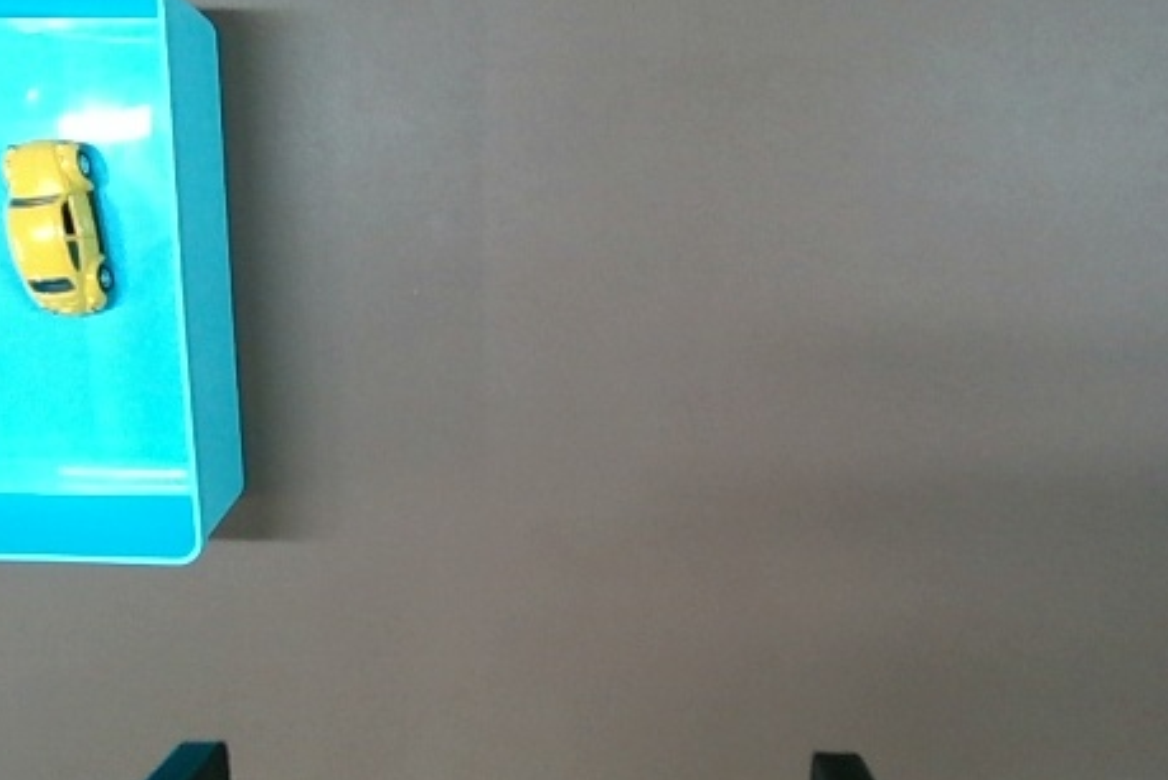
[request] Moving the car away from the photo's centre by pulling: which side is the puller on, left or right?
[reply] Left
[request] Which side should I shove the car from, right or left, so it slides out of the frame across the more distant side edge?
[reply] Left
